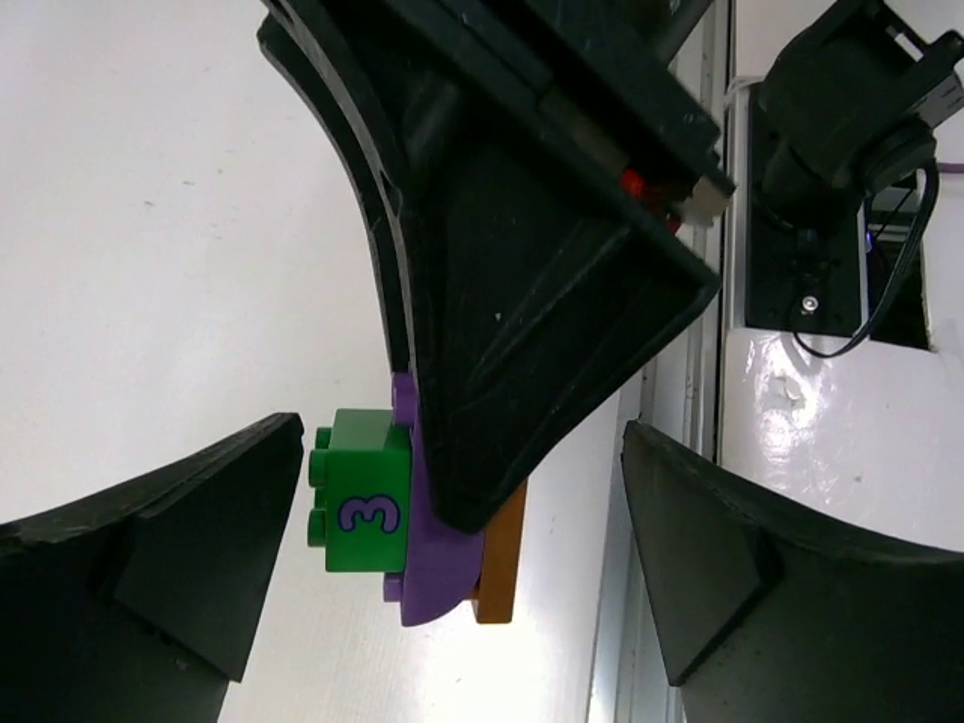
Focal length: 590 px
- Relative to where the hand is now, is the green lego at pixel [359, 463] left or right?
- Left for the green lego at pixel [359, 463].
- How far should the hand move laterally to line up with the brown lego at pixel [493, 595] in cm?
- Best guess: 0.9 cm to the right.
